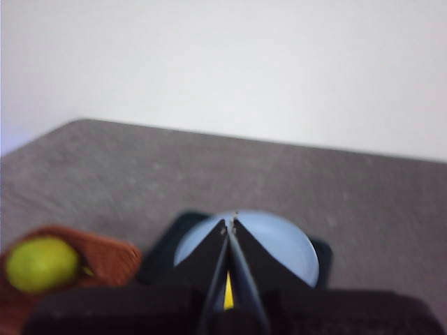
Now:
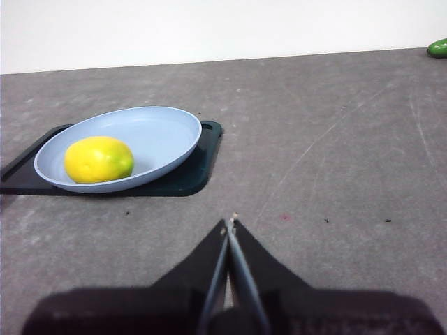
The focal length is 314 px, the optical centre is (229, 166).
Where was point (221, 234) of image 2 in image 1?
on the gripper
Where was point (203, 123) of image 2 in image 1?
[313, 240]
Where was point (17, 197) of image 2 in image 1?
hidden
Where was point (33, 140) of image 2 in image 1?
[164, 222]
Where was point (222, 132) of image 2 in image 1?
[331, 254]
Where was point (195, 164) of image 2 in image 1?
hidden
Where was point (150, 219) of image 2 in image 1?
out of view
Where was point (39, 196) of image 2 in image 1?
hidden
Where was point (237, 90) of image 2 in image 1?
[344, 197]
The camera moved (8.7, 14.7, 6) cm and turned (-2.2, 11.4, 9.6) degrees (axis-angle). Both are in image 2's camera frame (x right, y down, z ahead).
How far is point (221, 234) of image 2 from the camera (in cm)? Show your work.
In image 1: it moves with the camera, so can't triangulate
Estimated depth ≈ 11.2 cm
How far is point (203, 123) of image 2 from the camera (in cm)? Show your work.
In image 1: (313, 240)
Lens distortion: small
With the camera's turn undone = (313, 240) rotated by (2.2, -11.4, -9.6) degrees = (258, 216)
Parallax in y = 216 - 123 = 93 px
Pixels from centre = 216 - 166 = 50 px
Depth = (focal length · move down - pixels from centre · move ahead) / parallax = (314 · 14.7 - 50 · 6) / 93 = (4615.8 - 300) / 93 = 4315.8 / 93 = 46.4 cm
